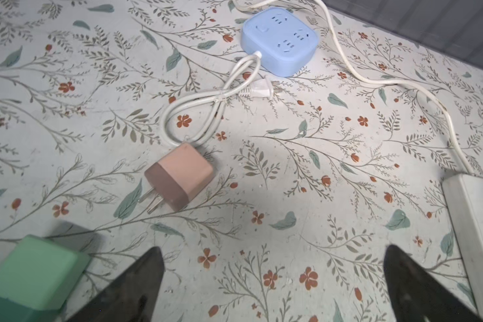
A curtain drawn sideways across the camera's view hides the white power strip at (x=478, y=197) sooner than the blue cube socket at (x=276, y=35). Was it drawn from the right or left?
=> right
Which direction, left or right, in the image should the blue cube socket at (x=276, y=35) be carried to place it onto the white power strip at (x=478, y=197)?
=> right
